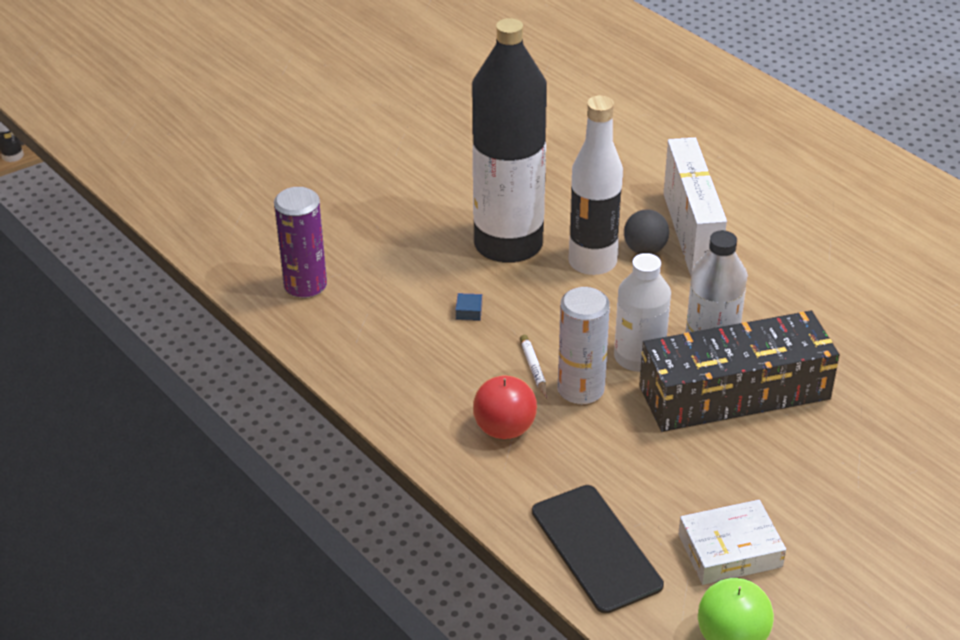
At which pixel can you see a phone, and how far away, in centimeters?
(597, 549), 160.1 centimeters

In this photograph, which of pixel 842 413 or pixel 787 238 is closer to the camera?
pixel 842 413

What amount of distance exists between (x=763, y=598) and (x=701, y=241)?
1.768ft

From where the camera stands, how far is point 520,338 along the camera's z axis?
1840 millimetres

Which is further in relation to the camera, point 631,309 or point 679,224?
point 679,224

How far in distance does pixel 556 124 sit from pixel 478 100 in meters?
0.377

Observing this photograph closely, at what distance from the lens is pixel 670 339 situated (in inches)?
68.63

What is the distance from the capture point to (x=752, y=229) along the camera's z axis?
2.002 meters

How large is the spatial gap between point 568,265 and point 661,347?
0.255m

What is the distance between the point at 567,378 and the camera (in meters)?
1.745

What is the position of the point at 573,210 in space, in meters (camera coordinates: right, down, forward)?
(0.112, -0.131, 1.894)

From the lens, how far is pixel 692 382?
1694 millimetres

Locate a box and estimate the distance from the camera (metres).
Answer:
(731, 542), 1.580 metres

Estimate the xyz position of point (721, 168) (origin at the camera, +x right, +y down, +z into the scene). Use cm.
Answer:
(32.1, -20.1, 210.0)

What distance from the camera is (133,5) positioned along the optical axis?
2429mm

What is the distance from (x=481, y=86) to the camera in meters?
1.812

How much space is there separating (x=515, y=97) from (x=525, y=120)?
33 millimetres

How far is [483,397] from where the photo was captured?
1.698 m

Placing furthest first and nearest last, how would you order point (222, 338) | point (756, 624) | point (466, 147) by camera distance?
point (222, 338) > point (466, 147) > point (756, 624)
